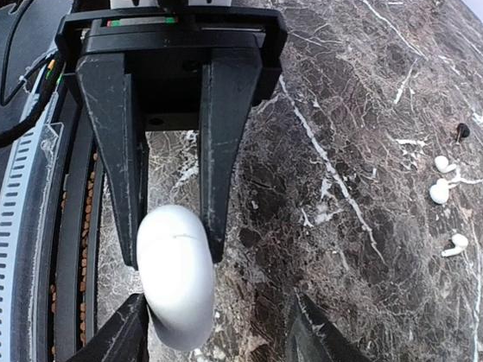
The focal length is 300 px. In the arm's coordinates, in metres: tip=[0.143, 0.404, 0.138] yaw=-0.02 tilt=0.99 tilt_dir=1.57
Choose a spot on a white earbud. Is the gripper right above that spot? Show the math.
White earbud: at (460, 239)
Spot straight below the gripper: (217, 308)
Offset right in the picture ≈ 0.222 m
Offset up in the picture ≈ 0.035 m
Picture right, in the arm's axes = (cos(yaw), sin(yaw)) = (cos(-0.02), sin(-0.02)) = (1.000, -0.020)
Picture up, in the arm's axes = (-sin(yaw), cos(yaw)) = (0.020, 1.000)
Move = offset right × picture right + offset up × picture up = 0.222 × (1.000, -0.020) + 0.035 × (0.020, 1.000) = (0.223, 0.031) m
New position = tip + move = (0.143, 0.404) + (0.223, 0.031) = (0.366, 0.435) m
Distance to move = √(0.223² + 0.031²) = 0.225 m
Lined up (within 0.02 m)? 0.225 ≥ 0.02, so no
